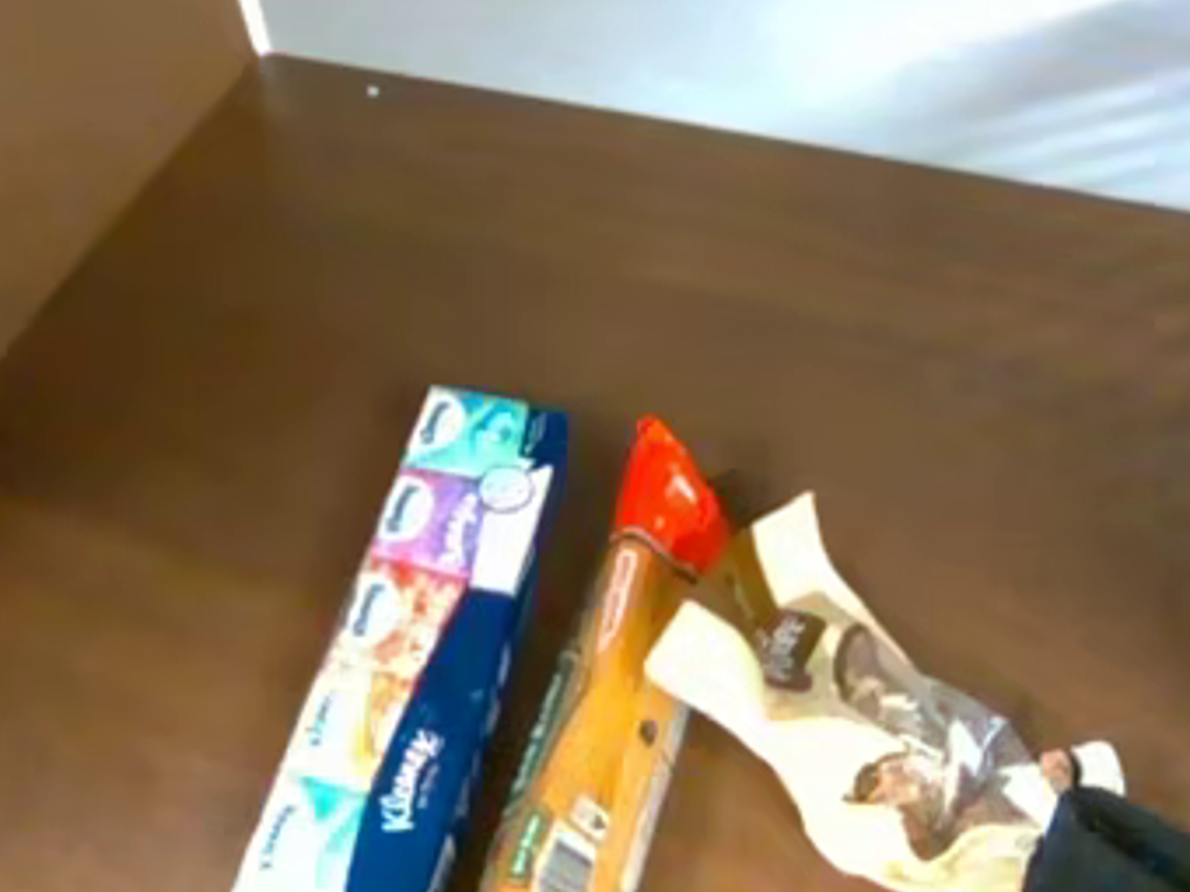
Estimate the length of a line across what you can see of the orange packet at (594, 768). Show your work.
Real size ≈ 6.3 cm
Opposite edges: (527, 746), (663, 792)
Apparent size = √((663 − 527)² + (792 − 746)²) = 144 px
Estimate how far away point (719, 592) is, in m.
0.48
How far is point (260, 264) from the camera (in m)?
0.74
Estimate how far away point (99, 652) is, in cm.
58.2
